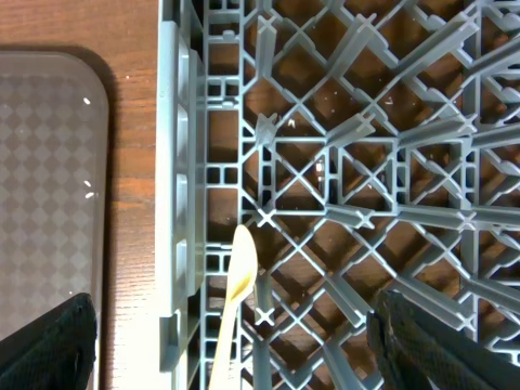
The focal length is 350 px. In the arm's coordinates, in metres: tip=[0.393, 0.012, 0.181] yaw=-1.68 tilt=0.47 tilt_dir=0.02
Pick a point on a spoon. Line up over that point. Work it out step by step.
Spoon: pixel (244, 254)
Going straight down, the gripper lands at: (242, 249)
Error right in the picture ≈ 0.001 m
Error up in the picture ≈ -0.003 m
Picture right, in the arm's axes = (cos(yaw), sin(yaw)) = (cos(-1.68), sin(-1.68)) = (-0.109, -0.994)
Picture up, in the arm's axes = (-sin(yaw), cos(yaw)) = (0.994, -0.109)
Move = error right * picture right + error up * picture up = 0.001 * (-0.109, -0.994) + (-0.003) * (0.994, -0.109) = (-0.003, -0.001) m
Goal = tip + move = (0.393, 0.012) + (-0.003, -0.001) = (0.390, 0.011) m
Length of the move = sqrt((-0.003)^2 + (-0.001)^2) = 0.003 m
Lined up already (within 0.02 m)? 0.003 < 0.02, so yes
